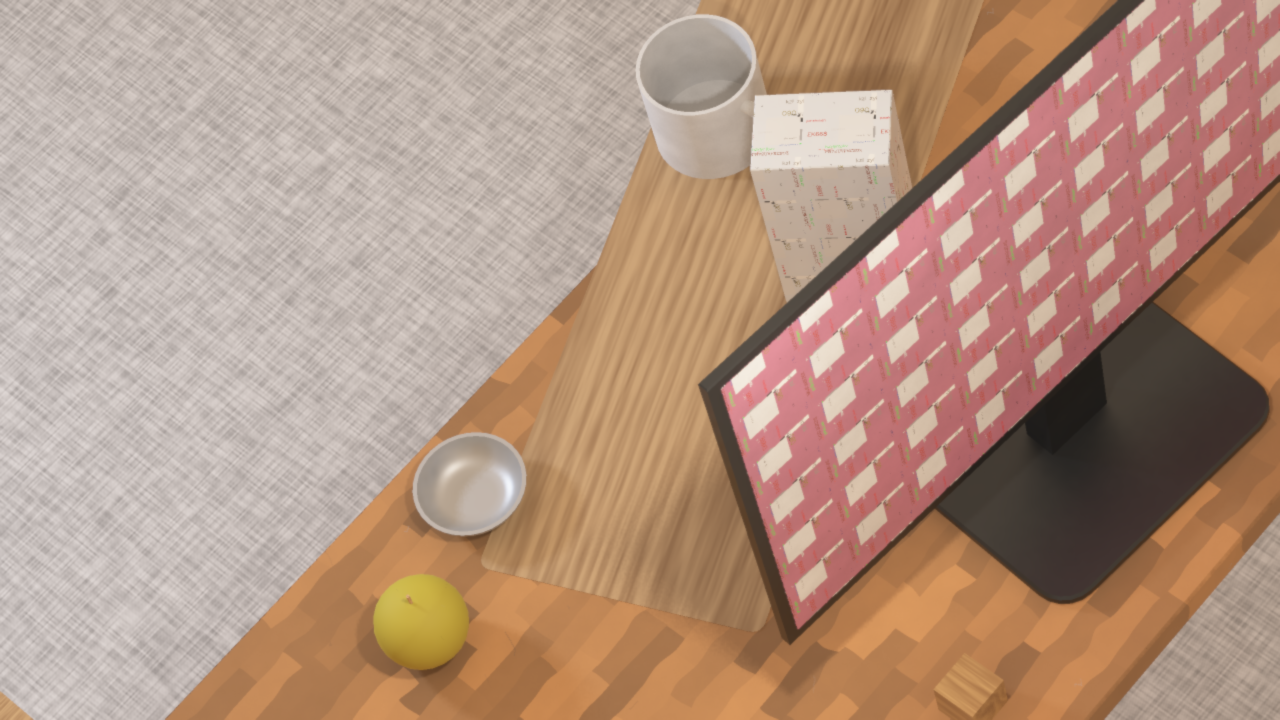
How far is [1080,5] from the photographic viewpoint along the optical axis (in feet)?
8.648

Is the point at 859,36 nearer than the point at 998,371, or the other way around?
the point at 998,371

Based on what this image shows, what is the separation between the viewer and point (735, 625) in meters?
2.427

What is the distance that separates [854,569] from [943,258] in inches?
10.68

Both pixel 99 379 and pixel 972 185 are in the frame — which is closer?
pixel 972 185

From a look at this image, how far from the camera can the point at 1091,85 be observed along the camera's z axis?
6.942ft

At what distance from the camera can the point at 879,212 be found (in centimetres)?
243.4

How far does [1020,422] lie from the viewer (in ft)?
7.684

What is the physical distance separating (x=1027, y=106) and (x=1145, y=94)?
0.133 m

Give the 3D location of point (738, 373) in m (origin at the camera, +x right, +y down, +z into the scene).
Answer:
(0.057, 0.008, 2.019)

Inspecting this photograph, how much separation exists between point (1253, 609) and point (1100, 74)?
1.024 metres

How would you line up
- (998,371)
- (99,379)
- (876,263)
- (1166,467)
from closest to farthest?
(876,263), (998,371), (1166,467), (99,379)

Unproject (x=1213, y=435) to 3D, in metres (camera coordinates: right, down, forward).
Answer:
(0.397, 0.052, 2.424)

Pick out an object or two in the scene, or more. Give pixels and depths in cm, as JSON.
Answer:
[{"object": "box", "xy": [824, 174], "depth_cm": 239.6}, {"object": "monitor", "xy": [1019, 326], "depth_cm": 224.9}]

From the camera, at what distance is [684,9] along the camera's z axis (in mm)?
3458

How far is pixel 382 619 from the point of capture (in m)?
2.418

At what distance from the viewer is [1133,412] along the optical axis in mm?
2444

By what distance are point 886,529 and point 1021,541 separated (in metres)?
0.155
